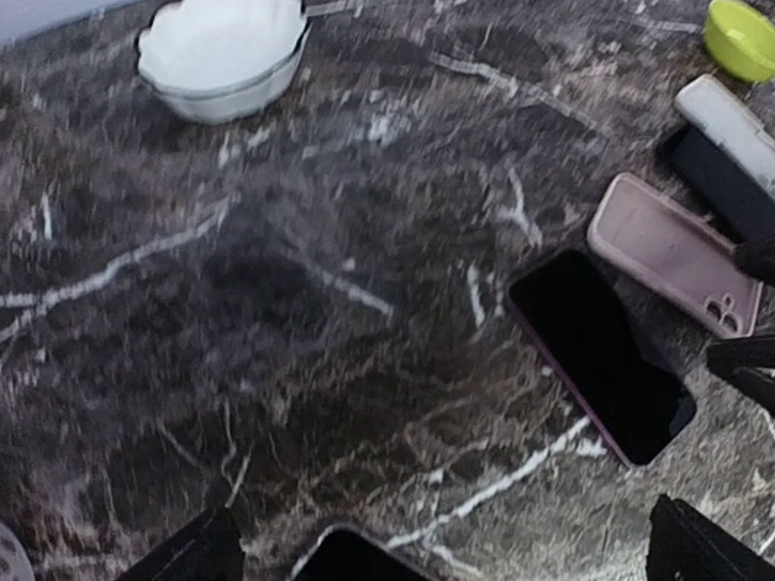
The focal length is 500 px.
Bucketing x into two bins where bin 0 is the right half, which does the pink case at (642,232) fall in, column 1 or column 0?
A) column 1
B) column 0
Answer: B
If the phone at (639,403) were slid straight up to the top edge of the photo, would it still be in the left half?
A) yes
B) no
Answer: B
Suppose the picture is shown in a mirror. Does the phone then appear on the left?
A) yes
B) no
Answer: A
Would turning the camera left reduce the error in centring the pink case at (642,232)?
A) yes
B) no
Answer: B
